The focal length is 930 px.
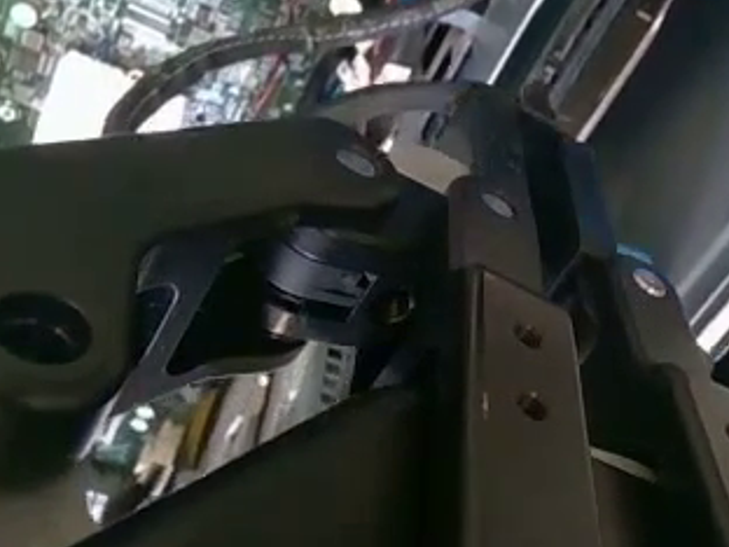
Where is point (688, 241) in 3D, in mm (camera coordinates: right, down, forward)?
(81, -8, 225)

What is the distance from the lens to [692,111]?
0.242 metres

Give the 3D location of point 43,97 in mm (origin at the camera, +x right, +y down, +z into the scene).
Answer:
(-115, -64, 347)

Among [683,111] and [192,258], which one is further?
[683,111]

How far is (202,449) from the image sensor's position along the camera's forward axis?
1.376 feet

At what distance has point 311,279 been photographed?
0.358 ft

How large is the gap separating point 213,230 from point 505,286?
3.1cm

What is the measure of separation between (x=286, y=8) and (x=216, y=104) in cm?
4.7

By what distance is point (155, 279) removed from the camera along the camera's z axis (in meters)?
0.093

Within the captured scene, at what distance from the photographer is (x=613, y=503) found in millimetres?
89

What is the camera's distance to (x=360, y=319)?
11.3cm

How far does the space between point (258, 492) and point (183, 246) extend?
0.028m

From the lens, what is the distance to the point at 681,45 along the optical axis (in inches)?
10.18

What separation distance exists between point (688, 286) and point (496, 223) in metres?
0.121

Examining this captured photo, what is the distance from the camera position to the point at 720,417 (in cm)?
9.5

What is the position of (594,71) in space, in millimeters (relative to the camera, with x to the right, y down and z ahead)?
(47, -41, 182)

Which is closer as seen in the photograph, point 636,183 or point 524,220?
point 524,220

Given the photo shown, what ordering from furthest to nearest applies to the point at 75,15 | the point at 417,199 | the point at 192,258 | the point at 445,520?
the point at 75,15
the point at 417,199
the point at 192,258
the point at 445,520

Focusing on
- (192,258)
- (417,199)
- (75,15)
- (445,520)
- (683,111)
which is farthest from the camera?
(75,15)

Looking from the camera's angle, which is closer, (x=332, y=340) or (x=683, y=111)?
(x=332, y=340)

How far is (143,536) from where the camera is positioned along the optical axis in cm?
6.9

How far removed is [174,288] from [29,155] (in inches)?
0.73

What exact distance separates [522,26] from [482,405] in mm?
121
